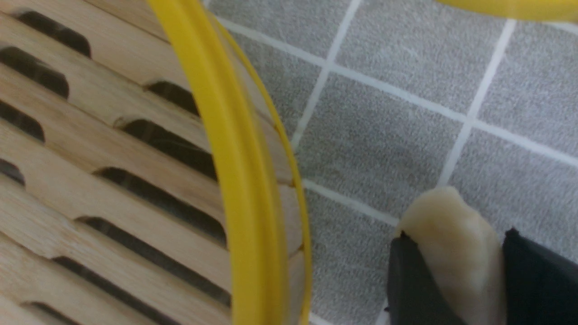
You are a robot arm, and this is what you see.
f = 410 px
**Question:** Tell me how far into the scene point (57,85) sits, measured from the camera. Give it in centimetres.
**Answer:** 13.0 cm.

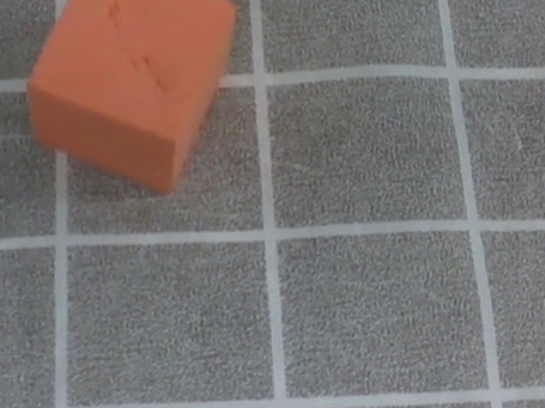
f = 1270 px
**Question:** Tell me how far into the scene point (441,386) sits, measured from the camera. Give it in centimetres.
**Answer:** 28.6 cm.

